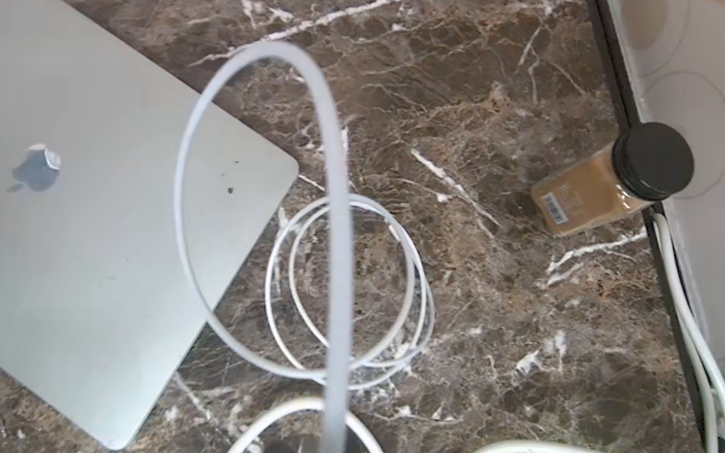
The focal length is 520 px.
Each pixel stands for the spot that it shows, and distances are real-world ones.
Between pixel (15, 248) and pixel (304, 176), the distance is two hundred three millimetres.
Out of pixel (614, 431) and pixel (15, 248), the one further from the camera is pixel (614, 431).
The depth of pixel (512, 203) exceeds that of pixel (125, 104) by sixty millimetres.
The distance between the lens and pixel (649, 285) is four hundred twenty-three millimetres.
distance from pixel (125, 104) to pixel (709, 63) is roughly four hundred sixty-six millimetres
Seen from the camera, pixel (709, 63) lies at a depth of four hundred forty-two millimetres.
